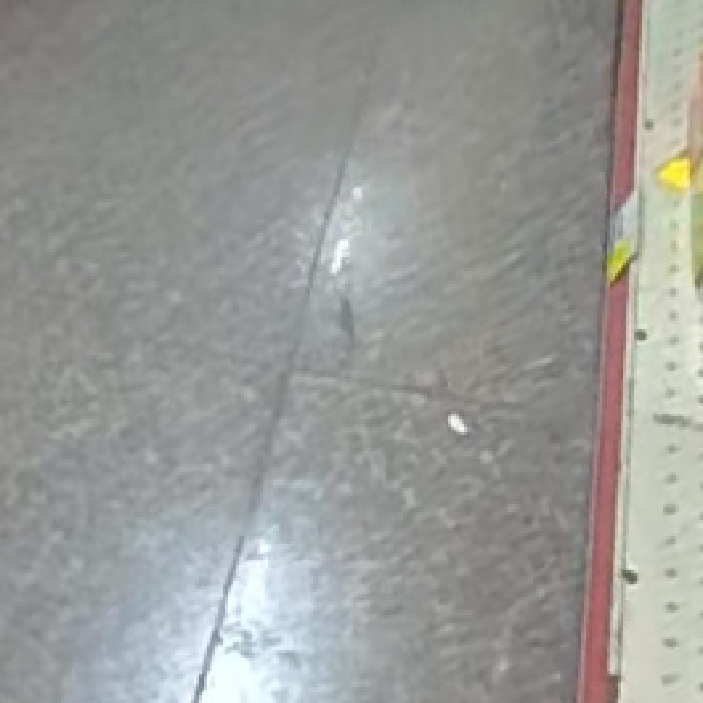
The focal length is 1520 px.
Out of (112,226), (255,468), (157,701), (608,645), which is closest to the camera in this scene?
(608,645)

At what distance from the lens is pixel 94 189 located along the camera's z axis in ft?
4.86

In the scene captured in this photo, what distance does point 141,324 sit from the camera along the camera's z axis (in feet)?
4.29

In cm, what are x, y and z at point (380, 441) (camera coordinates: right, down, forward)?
(2.3, 7.3, 122.4)

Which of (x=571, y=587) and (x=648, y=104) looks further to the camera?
(x=648, y=104)

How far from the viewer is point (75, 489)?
3.817 feet

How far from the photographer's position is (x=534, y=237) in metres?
1.42

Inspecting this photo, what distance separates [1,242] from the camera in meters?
1.47

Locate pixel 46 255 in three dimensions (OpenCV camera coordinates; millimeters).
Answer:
(-294, -92, 1460)

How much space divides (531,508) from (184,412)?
28.9 centimetres

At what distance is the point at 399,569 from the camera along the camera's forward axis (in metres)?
1.14

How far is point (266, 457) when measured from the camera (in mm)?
1193

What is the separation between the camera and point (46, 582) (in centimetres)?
108.1

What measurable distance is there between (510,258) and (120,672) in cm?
56.7

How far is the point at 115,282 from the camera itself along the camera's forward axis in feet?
4.53

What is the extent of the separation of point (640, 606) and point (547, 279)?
54.9 centimetres

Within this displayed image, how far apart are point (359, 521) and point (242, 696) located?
0.20m

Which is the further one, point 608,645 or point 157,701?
point 157,701

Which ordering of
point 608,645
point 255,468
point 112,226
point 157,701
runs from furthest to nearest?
1. point 112,226
2. point 255,468
3. point 157,701
4. point 608,645

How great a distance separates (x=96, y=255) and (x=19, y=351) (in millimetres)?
191

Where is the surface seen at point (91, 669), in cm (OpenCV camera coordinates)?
(-18.2, 22.3, 104.0)

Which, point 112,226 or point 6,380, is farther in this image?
point 112,226

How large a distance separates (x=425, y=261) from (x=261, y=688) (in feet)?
1.63
